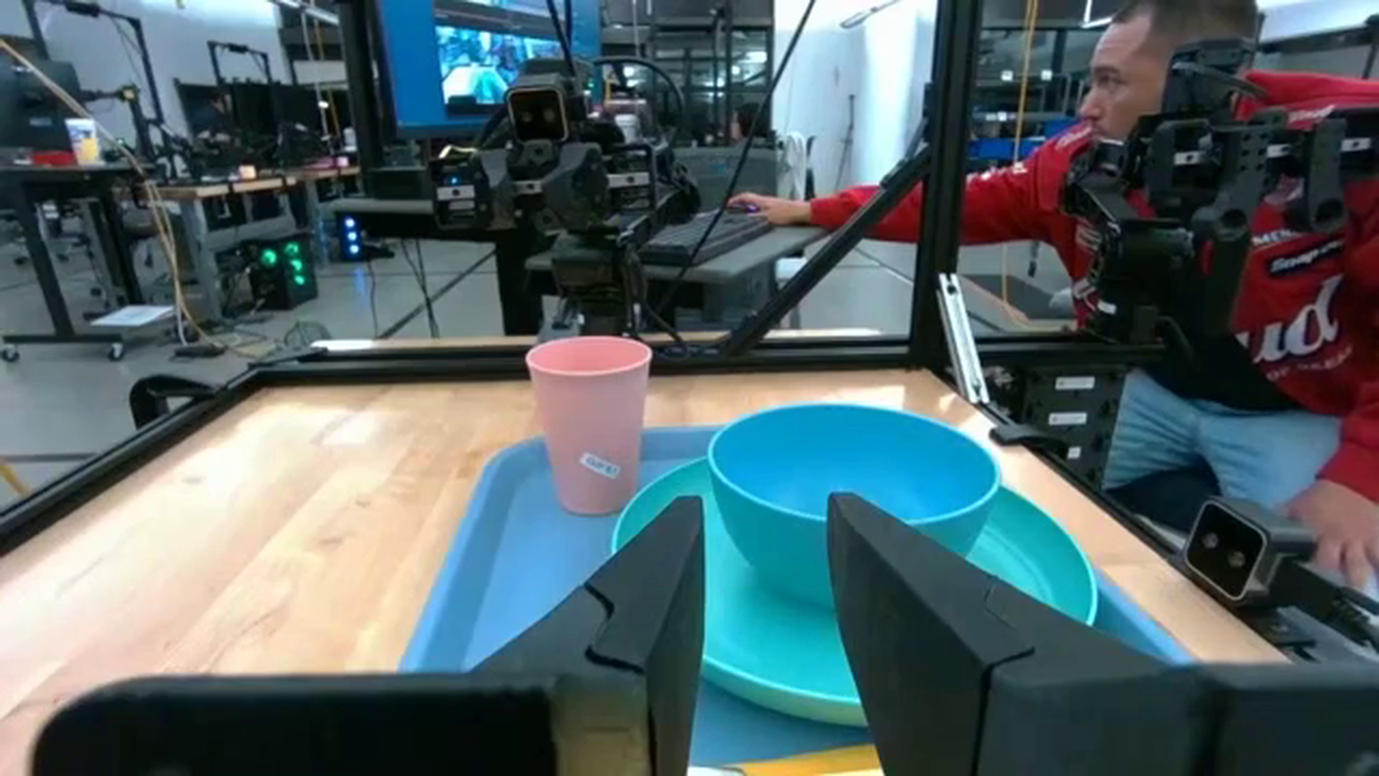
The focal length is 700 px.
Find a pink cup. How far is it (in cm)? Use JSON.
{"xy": [582, 432], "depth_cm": 44.9}
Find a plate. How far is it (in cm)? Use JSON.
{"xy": [772, 643], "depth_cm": 35.0}
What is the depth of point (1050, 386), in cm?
80.1
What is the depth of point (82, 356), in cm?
385.2
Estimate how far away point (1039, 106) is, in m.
4.653
